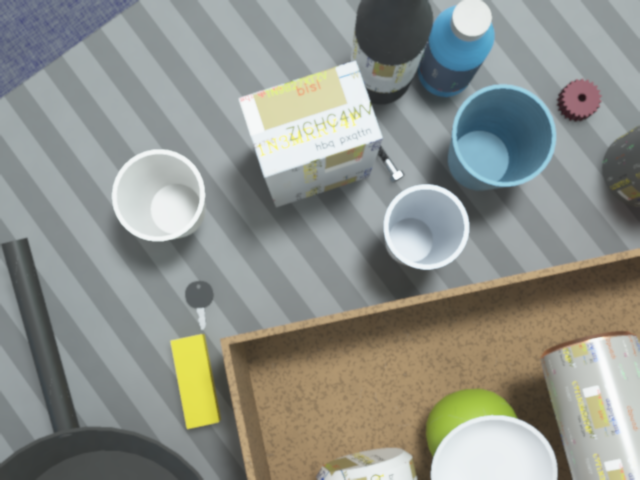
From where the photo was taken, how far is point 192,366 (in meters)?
0.702

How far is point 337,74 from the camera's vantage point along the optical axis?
0.583m

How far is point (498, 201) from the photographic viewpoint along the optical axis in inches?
28.91

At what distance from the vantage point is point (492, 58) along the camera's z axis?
0.748m

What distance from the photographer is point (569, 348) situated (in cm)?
58.2

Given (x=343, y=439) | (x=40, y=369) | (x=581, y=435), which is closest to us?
(x=581, y=435)

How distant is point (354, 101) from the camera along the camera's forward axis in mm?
581

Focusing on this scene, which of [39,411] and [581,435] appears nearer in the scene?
[581,435]

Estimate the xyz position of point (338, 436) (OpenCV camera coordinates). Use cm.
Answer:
(1.7, 17.7, 71.0)

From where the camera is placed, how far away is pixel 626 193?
2.310ft

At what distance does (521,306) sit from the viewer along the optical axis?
722 millimetres

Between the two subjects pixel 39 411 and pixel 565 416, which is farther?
pixel 39 411

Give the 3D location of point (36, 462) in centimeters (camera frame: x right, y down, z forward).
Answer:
(-24.9, 19.5, 68.9)

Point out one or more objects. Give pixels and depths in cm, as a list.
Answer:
- gear (579, 100): 74.3 cm
- bolt (390, 165): 72.7 cm

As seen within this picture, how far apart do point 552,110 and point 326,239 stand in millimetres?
246

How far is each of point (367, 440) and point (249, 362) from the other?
0.128 metres

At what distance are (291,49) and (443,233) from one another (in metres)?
0.230

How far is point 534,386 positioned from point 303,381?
0.689ft
